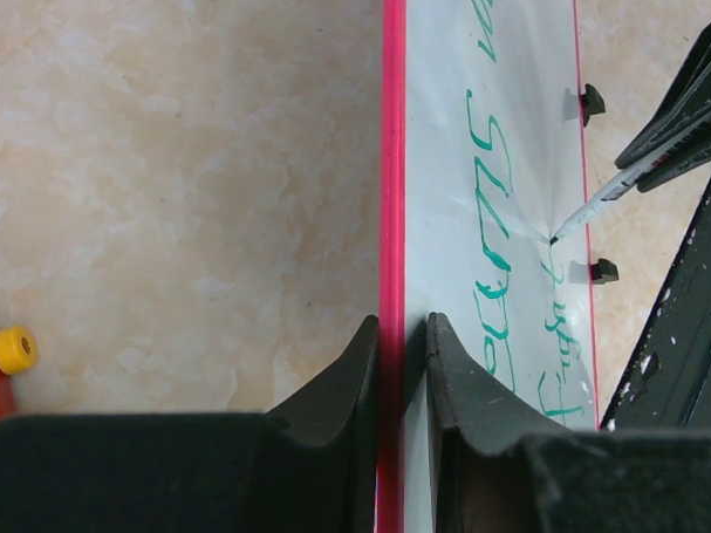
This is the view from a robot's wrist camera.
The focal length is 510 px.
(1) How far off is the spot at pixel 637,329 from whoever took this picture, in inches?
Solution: 16.0 inches
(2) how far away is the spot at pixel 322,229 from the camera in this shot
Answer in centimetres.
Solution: 37.5 centimetres
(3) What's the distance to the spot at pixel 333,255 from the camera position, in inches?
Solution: 14.7 inches
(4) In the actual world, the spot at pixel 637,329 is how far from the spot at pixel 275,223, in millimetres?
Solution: 309 millimetres
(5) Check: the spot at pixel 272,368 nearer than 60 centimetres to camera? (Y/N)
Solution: Y
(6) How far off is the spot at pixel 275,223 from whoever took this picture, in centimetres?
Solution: 37.0 centimetres
